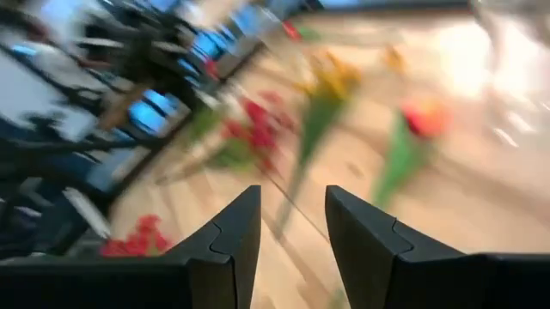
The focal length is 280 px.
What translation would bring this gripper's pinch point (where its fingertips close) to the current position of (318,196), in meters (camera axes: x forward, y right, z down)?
(0.237, 0.045, 0.036)

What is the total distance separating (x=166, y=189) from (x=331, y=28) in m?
0.505

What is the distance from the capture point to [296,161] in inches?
16.03

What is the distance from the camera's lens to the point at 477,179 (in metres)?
0.246

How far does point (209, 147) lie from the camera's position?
610 mm

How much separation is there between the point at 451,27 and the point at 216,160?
1.449ft

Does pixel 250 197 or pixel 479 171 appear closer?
pixel 250 197

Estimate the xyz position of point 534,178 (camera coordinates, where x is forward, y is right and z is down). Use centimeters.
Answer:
(22.1, 20.9, 2.2)

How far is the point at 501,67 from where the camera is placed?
11.79 inches

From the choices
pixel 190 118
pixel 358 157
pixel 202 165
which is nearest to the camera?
pixel 358 157

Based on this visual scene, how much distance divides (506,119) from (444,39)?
17.0 centimetres

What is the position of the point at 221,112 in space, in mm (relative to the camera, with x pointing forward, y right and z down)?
(694, -130, -99)

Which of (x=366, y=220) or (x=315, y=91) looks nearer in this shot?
(x=366, y=220)

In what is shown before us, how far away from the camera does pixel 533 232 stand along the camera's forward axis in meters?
0.202

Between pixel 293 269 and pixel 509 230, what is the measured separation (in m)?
0.196

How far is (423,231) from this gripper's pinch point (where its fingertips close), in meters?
0.193

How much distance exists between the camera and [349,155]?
35.5cm

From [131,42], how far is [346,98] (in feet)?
1.294

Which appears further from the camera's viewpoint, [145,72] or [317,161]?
[145,72]

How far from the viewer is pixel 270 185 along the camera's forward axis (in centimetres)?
41.1

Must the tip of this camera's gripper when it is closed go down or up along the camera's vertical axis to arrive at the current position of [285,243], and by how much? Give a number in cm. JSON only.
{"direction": "down", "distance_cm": 9.0}

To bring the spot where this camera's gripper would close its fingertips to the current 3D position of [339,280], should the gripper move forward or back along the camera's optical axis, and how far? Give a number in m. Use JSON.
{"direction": "forward", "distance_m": 0.157}

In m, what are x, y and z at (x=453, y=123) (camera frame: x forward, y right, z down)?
(0.295, 0.191, -0.030)

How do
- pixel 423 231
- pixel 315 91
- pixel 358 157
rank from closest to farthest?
pixel 423 231, pixel 358 157, pixel 315 91

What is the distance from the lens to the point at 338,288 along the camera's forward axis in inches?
10.29

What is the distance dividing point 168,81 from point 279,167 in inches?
16.17

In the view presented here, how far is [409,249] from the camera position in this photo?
0.060m
